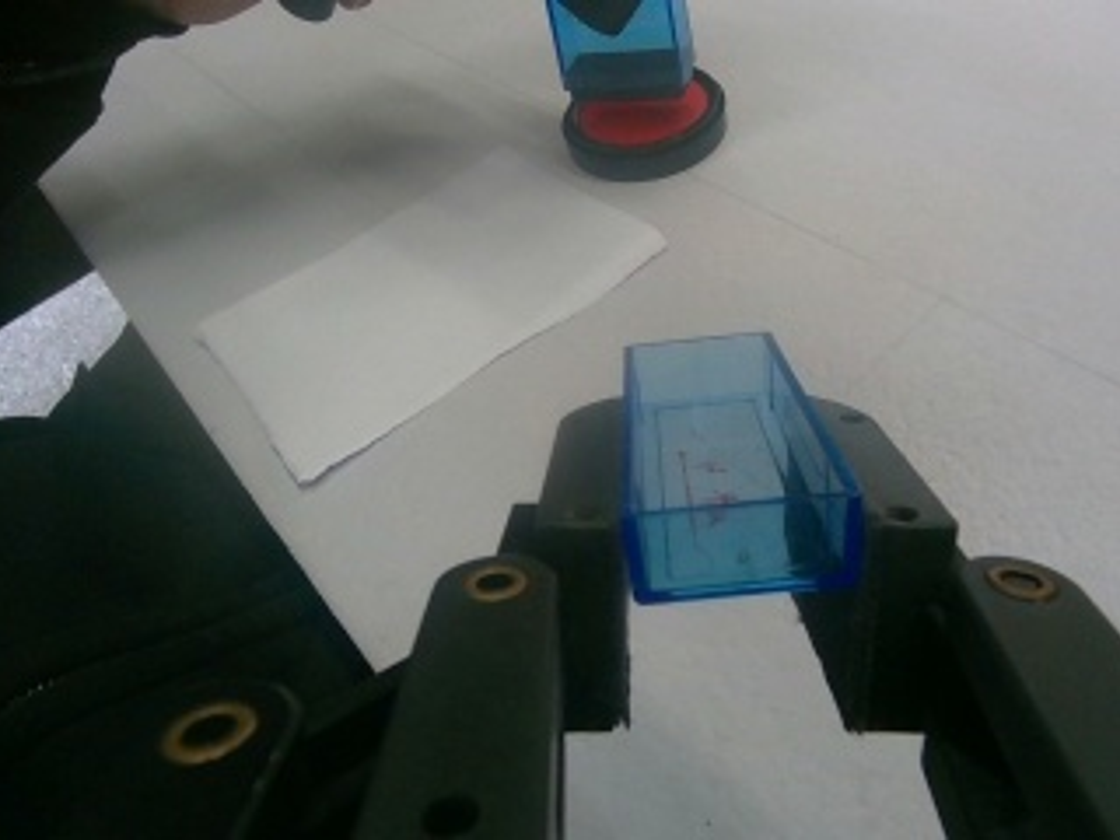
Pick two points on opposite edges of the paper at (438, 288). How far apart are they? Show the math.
Physical size ≈ 14.8 cm
Edges: (252, 405), (585, 197)
Apparent size = √((585 - 252)² + (405 - 197)²) = 393 px
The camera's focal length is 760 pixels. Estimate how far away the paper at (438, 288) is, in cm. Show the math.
Depth = focal length × physical size / apparent size = 760 × 14.8 / 393 = 28.6 cm
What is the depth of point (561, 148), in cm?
33.0
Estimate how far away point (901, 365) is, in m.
0.231
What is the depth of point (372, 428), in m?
0.251
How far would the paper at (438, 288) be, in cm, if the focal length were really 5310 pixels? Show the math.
Depth = focal length × physical size / apparent size = 5310 × 14.8 / 393 = 200.0 cm
